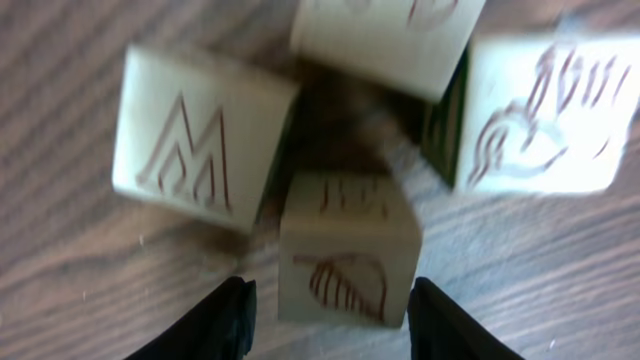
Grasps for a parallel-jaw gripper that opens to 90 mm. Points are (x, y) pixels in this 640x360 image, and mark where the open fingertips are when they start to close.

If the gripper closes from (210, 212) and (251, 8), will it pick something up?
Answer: No

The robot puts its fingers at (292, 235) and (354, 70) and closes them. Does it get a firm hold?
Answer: No

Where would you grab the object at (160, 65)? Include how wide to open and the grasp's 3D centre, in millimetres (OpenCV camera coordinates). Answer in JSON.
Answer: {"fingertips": [[101, 42], [331, 211]], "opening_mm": 71, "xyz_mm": [-25, -12, 85]}

